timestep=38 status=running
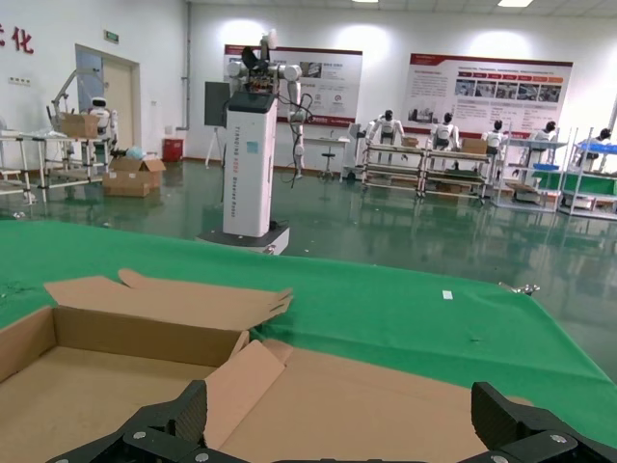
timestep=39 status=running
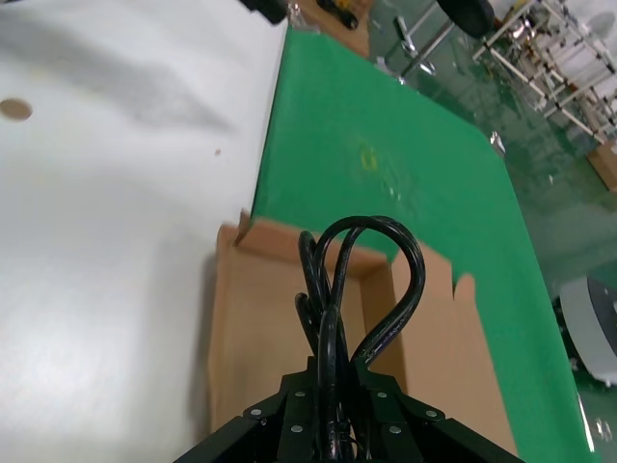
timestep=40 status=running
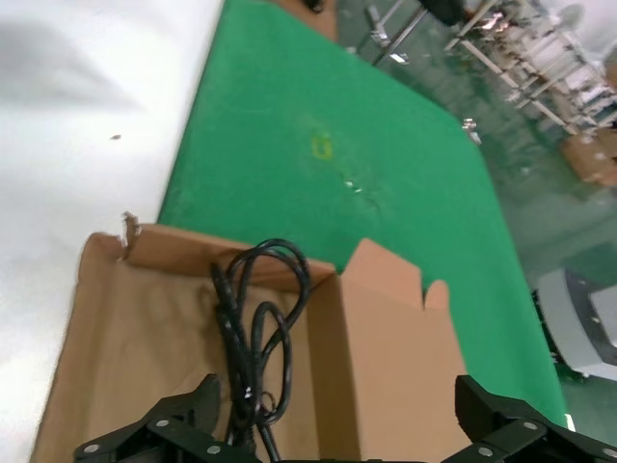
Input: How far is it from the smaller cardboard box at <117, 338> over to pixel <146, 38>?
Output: About 0.36 m.
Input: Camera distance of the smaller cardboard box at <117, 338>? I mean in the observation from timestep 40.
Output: About 0.27 m.
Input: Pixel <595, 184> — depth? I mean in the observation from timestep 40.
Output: About 4.25 m.
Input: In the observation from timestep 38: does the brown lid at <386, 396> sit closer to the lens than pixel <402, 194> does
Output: Yes.
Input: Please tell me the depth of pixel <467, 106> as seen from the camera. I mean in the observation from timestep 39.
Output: About 3.27 m.
